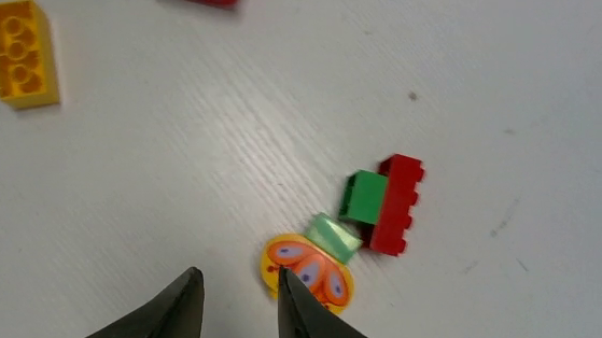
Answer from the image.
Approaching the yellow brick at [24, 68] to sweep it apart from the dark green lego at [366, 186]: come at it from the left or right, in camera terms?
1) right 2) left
1

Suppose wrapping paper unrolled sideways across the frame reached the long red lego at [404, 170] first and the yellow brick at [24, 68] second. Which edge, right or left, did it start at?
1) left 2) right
2

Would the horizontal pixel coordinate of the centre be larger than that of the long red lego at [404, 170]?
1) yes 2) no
2

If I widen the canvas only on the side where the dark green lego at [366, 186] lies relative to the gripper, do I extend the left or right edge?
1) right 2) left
1

